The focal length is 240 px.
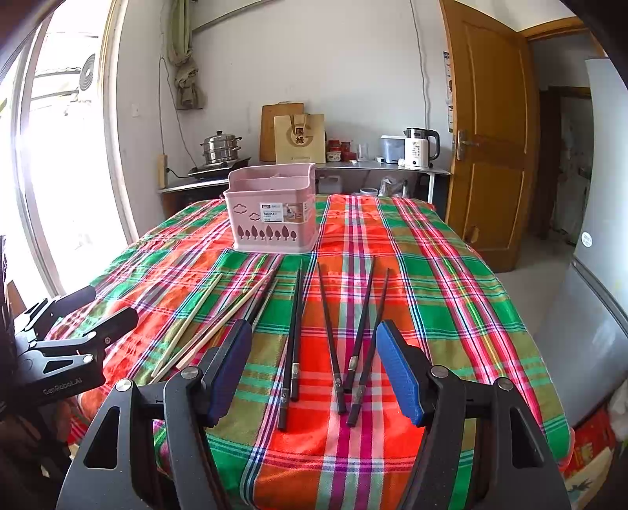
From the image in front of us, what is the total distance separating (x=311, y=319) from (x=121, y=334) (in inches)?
7.61

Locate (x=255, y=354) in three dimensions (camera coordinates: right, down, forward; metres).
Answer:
(-0.056, 0.090, 0.223)

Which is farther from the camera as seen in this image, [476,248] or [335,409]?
[476,248]

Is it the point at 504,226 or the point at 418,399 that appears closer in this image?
the point at 418,399

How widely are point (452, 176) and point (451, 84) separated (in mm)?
568

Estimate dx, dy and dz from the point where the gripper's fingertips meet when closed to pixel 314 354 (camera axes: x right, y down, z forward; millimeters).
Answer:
(1, 52, 94)

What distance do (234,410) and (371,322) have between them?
167 mm

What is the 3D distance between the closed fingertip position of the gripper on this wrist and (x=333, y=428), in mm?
94

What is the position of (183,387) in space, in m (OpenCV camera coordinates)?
(-0.041, 0.040, 0.063)

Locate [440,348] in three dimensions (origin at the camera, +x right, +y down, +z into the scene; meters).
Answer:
(0.131, 0.086, 0.210)

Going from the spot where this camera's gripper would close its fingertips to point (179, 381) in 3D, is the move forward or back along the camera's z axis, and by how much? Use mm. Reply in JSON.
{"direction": "back", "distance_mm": 64}

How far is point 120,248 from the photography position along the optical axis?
1241mm

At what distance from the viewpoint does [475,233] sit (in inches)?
52.57

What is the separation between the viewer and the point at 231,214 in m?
0.396

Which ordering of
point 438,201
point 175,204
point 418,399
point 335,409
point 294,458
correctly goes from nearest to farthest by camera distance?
1. point 418,399
2. point 294,458
3. point 335,409
4. point 438,201
5. point 175,204

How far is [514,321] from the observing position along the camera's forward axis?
215 mm

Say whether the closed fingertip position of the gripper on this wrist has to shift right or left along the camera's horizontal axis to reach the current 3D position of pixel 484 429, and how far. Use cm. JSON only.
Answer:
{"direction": "right", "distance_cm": 5.8}

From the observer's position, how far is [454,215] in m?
1.283

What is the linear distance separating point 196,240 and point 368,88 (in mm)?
1597

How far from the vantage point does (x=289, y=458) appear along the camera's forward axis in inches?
5.12

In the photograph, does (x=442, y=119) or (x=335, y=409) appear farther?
(x=442, y=119)

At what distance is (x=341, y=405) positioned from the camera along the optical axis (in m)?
0.170

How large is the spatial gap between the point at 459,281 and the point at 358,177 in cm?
149.6

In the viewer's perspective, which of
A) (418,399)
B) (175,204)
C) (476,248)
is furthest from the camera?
(175,204)

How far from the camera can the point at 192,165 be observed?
1.677 metres

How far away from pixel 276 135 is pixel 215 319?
1.365 meters

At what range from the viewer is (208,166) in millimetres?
1349
